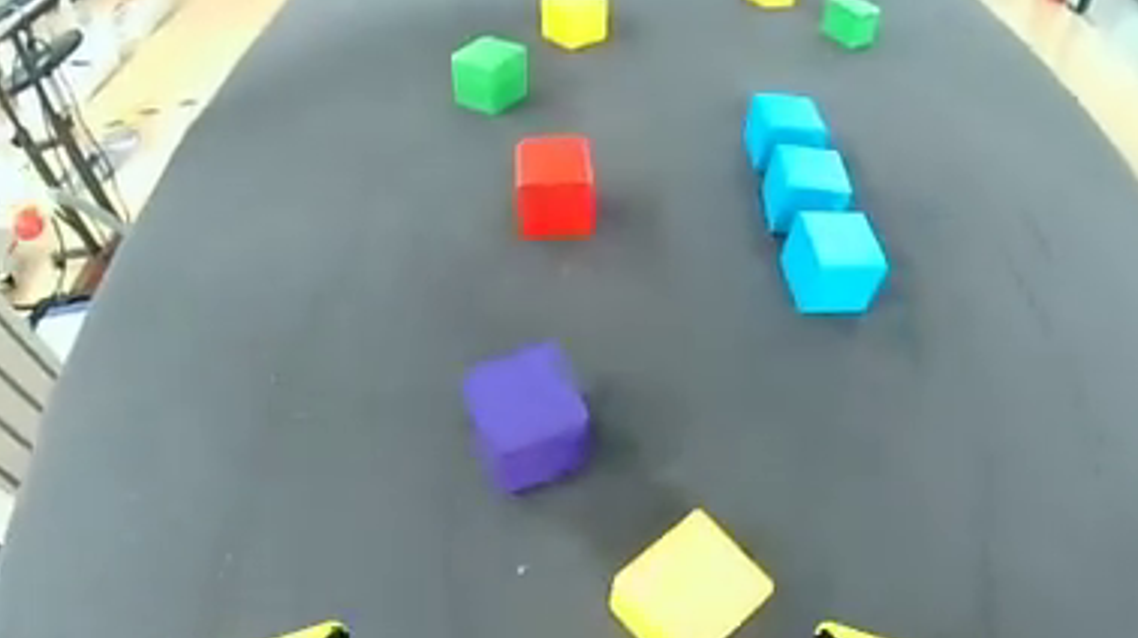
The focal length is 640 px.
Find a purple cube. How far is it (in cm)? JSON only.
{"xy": [528, 413], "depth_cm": 18.0}
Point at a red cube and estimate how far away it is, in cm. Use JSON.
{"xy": [552, 185], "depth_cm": 23.4}
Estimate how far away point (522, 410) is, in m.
0.180
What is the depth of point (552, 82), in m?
0.323
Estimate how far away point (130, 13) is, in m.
1.886
